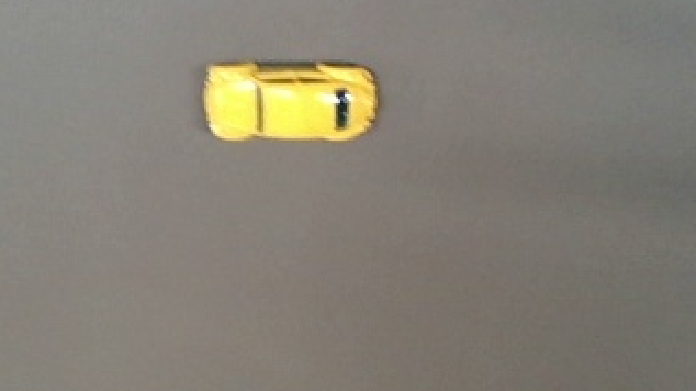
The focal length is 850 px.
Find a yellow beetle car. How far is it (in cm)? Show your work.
Pixel: (293, 102)
Edges: (203, 102), (378, 102)
Span in pixels = 378 - 203 = 175 px
Actual span ≈ 11.0 cm
Distance = focal length · actual span / span in pixels = 850 · 11.0 / 175 = 53.4 cm
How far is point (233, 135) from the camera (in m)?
0.536
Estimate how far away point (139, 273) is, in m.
0.591
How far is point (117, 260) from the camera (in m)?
0.589
